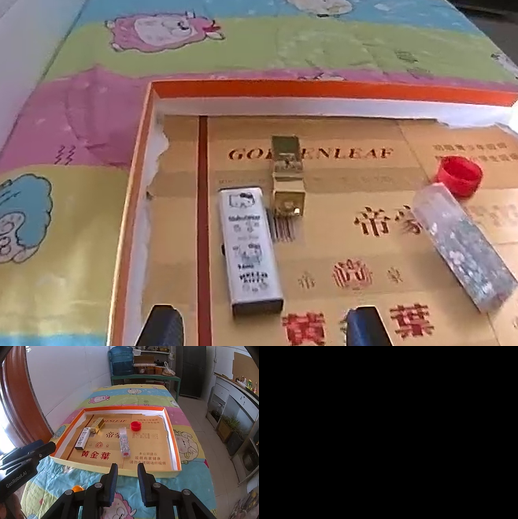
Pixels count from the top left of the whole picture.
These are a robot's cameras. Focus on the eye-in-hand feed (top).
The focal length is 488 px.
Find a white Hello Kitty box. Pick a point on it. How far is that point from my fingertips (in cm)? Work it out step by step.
Where the fingertips would meet: at (267, 320), depth ≈ 13.1 cm
White Hello Kitty box: at (249, 250), depth ≈ 24.3 cm
Ahead = object depth − fingertip depth = 24.3 − 13.1 = 11.2 cm
Right of the fingertips ≈ -0.9 cm
Down from the fingertips ≈ -0.6 cm
Distance = √(ahead² + right² + down²) = √(11.2² + (-0.9)² + (-0.6)²) = 11.3 cm
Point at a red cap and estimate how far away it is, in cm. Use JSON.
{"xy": [458, 176], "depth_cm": 31.2}
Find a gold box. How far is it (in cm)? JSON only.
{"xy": [288, 176], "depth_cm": 27.6}
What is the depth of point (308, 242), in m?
0.266
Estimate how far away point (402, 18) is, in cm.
55.1
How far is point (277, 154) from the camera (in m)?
0.294
